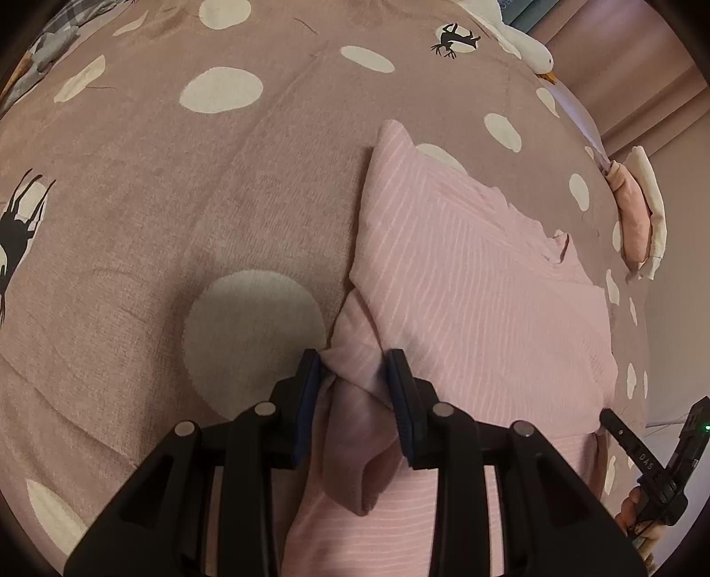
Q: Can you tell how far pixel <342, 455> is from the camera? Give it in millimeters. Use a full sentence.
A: The camera sees pixel <342, 455> at a depth of 95 mm.
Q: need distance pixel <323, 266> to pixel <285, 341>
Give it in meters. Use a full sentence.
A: The 3D distance between pixel <323, 266> and pixel <285, 341> comes to 0.042 m.
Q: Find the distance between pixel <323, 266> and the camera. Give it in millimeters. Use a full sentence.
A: From the lens, pixel <323, 266> is about 135 mm away.
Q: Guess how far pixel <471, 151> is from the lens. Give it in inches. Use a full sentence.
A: Along the camera's viewing axis, pixel <471, 151> is 9.3 in out.
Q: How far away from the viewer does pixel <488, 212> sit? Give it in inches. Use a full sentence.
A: The z-distance from the camera to pixel <488, 212> is 8.0 in.
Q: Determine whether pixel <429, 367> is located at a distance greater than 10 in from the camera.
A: nope
